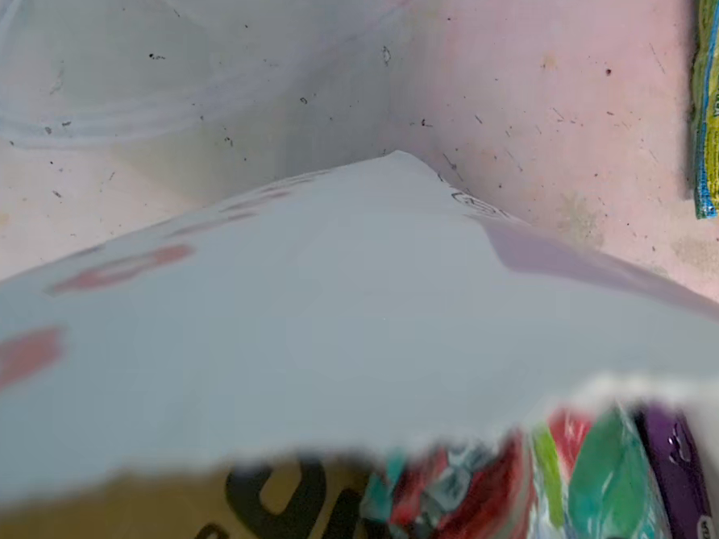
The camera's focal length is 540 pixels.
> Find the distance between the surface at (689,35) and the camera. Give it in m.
I'd estimate 0.253 metres.
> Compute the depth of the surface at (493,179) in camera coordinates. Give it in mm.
About 282 millimetres from the camera.
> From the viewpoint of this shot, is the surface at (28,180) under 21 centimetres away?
No
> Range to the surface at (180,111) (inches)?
Roughly 11.9 inches from the viewpoint.
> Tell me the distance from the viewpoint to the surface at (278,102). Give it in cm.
29.5 centimetres.
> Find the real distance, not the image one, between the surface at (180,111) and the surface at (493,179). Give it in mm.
About 161 millimetres apart.
